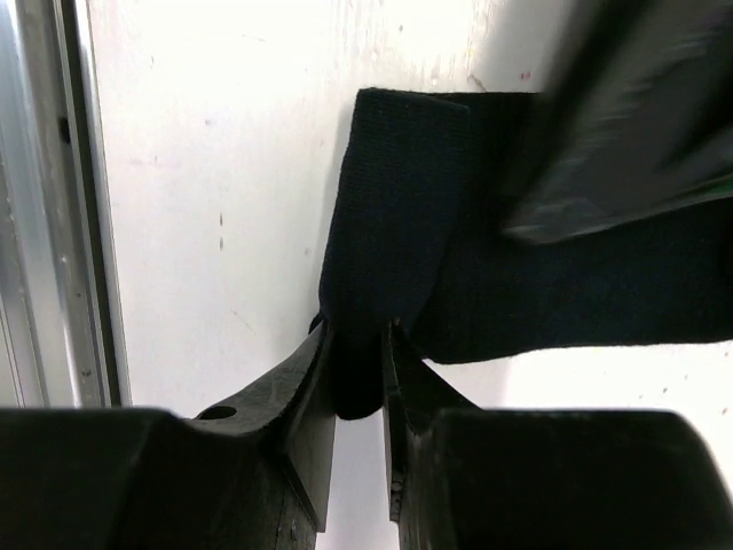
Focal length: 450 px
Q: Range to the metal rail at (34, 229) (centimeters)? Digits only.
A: 13.5
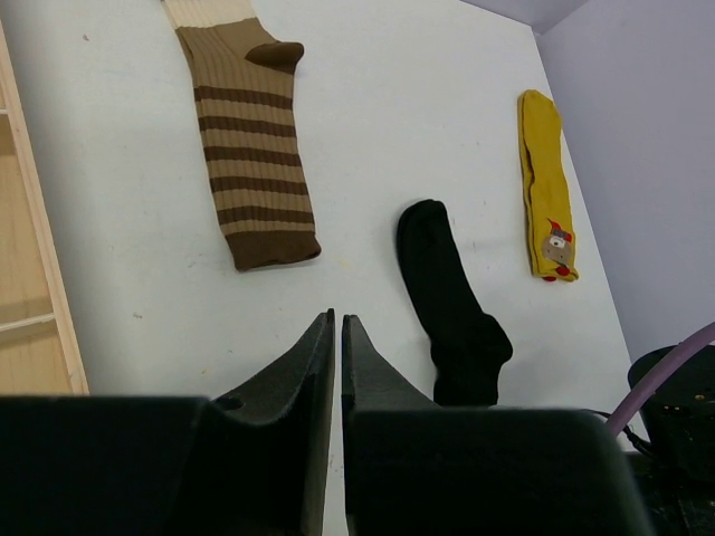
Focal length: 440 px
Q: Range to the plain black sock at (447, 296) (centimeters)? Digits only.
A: 42.3
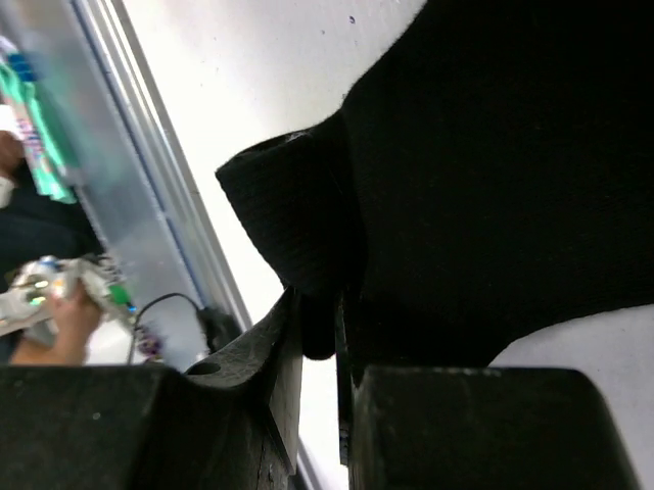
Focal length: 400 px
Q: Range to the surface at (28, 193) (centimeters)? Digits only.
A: 90.3
